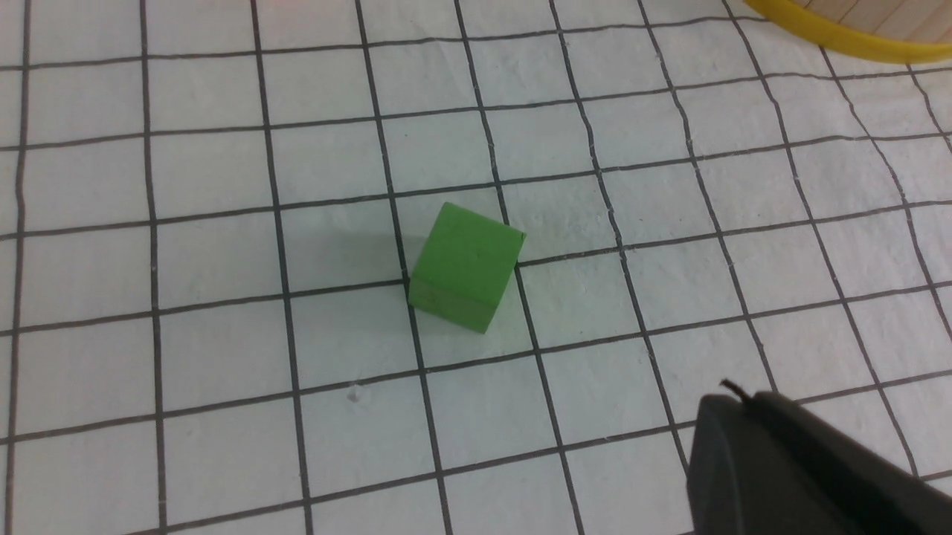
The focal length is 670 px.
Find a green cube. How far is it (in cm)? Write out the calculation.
Pixel: (467, 268)
Opposite edges: (443, 318), (484, 216)
Apparent span = sqrt((484 - 443)^2 + (318 - 216)^2) = 110 px
Real span: about 4.5 cm
Depth = focal length * real span / apparent span = 670 * 4.5 / 110 = 27.4 cm
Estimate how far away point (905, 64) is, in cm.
36.7
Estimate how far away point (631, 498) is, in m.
0.27
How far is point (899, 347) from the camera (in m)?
0.31
